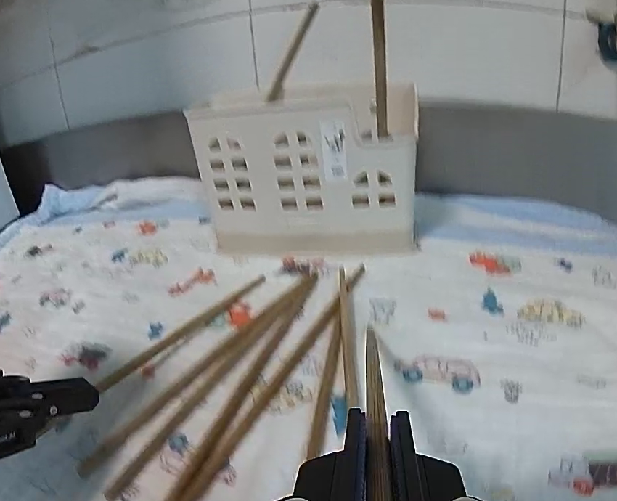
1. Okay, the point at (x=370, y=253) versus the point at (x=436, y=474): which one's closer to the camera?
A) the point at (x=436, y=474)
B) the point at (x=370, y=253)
A) the point at (x=436, y=474)
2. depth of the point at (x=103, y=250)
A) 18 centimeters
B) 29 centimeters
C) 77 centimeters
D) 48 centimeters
D) 48 centimeters
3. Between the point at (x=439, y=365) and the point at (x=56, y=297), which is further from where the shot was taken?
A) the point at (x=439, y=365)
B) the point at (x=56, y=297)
B) the point at (x=56, y=297)
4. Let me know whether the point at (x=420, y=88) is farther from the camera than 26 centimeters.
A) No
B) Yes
B) Yes
